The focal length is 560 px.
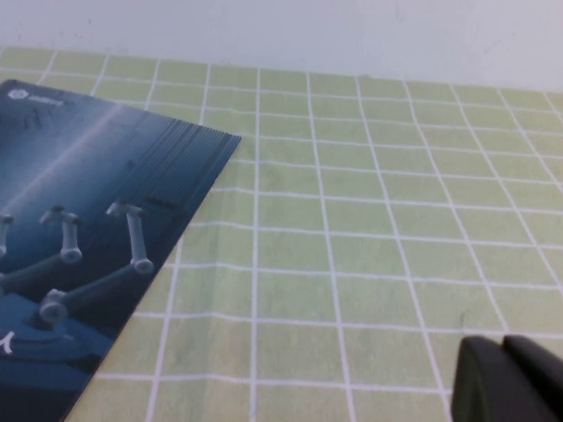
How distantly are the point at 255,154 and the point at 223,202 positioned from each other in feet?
0.222

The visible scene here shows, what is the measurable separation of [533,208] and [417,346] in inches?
7.08

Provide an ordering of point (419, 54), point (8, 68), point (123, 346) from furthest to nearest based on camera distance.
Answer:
point (419, 54) → point (8, 68) → point (123, 346)

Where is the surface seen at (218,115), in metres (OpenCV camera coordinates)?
(-0.054, -0.082, 0.482)

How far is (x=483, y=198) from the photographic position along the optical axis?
42.8 centimetres

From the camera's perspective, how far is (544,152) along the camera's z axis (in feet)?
1.615

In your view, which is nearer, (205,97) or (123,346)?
(123,346)

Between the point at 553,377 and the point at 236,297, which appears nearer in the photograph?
the point at 553,377

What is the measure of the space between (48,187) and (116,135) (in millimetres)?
79

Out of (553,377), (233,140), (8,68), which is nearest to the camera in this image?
(553,377)

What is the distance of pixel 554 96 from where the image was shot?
58.2 centimetres

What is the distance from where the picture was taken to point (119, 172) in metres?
0.399

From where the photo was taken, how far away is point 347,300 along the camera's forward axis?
0.330 metres

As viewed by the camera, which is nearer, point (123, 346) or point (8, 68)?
point (123, 346)

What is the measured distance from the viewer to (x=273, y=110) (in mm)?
498

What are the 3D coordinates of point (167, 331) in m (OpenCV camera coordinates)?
(-0.061, 0.065, 0.298)

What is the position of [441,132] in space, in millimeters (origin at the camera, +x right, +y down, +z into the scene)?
(141, -69, 499)

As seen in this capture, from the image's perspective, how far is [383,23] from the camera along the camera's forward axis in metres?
0.540

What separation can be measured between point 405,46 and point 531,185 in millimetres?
192

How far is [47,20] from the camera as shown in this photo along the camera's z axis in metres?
0.530

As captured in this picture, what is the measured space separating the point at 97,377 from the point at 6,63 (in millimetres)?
356

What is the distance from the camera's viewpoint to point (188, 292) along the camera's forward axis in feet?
1.052

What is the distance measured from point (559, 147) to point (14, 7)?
1.687ft
